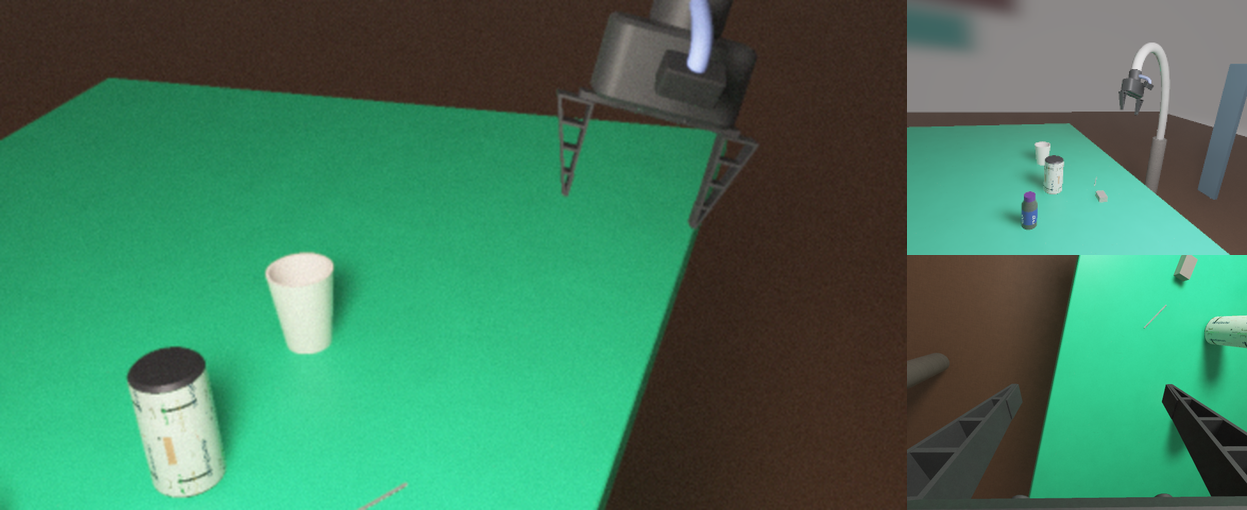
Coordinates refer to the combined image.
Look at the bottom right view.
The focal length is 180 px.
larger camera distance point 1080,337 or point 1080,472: point 1080,472
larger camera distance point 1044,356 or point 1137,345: point 1044,356
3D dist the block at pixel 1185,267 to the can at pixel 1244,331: 7 in
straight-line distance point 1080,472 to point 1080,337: 13 in
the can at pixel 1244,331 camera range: 13 in
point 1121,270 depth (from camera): 13 in
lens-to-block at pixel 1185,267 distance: 13 in
